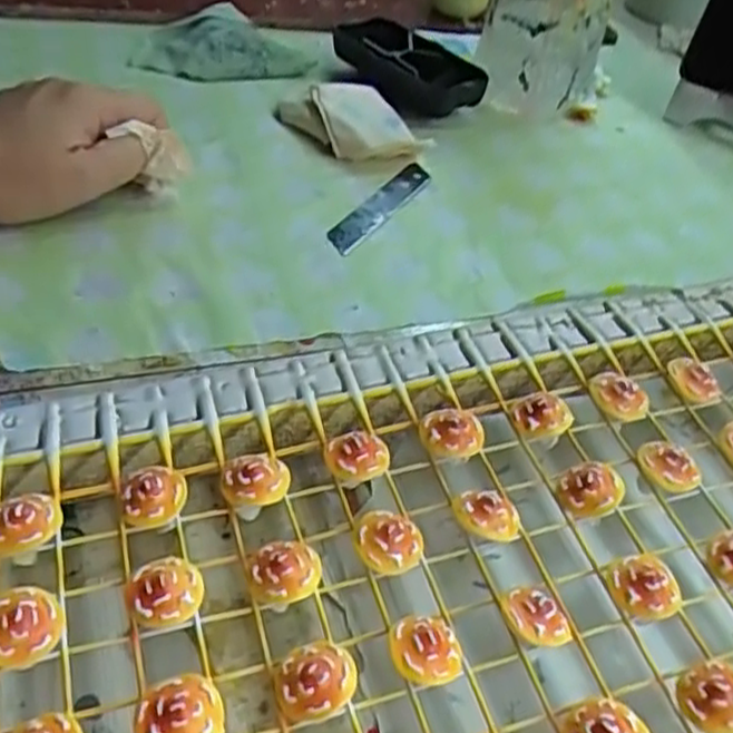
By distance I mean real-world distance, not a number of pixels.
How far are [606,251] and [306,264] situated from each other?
6.39 inches

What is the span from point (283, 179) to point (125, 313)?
0.454 ft

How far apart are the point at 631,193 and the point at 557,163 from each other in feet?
0.157

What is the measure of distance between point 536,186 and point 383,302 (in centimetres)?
15.6

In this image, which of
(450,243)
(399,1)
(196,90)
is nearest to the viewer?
(450,243)

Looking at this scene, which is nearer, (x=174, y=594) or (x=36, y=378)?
(x=174, y=594)

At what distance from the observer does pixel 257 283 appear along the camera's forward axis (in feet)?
1.200

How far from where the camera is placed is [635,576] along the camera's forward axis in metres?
0.220

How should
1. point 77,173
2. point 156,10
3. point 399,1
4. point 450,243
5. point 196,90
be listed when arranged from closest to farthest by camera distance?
point 77,173, point 450,243, point 196,90, point 156,10, point 399,1

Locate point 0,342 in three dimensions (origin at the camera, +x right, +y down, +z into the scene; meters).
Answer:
(-0.141, -0.009, 0.310)

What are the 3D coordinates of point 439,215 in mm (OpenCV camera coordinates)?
(39, -80, 428)

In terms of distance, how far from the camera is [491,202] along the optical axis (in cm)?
45.2

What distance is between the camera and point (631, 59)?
0.649 metres

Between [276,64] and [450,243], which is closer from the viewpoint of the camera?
[450,243]

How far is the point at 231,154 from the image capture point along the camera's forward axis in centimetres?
45.5

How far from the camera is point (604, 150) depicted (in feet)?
1.704

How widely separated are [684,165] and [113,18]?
1.289ft

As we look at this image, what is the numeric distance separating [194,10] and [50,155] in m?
0.256

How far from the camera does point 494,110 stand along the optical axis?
0.528 m

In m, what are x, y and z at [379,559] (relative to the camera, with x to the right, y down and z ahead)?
(0.003, 0.052, 0.220)

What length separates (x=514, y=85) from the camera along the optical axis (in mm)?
521

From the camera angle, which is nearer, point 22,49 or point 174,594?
point 174,594

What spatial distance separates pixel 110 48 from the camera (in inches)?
22.96
